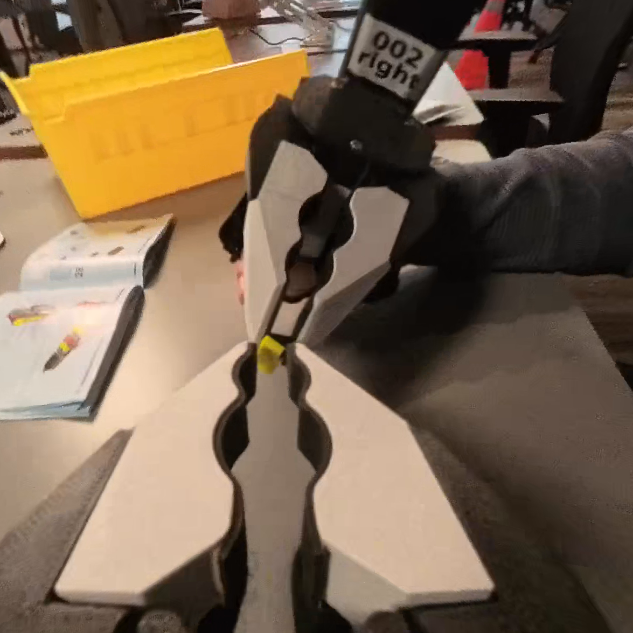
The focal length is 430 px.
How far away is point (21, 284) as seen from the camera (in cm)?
34.1

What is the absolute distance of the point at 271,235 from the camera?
0.177 metres

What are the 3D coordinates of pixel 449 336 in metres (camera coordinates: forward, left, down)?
(0.285, -0.082, 0.016)

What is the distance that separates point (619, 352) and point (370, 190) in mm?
1327

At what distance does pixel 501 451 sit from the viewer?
0.211 metres

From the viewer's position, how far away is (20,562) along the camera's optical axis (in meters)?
0.058

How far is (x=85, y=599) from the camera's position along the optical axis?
0.177 feet

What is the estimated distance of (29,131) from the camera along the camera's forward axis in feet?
2.333

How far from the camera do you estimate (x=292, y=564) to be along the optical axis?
164 mm

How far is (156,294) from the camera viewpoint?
335 millimetres

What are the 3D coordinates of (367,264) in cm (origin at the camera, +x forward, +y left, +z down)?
(18.6, -1.9, -1.9)

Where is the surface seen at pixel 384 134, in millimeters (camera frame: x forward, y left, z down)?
(232, -30, -84)

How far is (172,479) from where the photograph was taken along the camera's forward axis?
7.6 cm
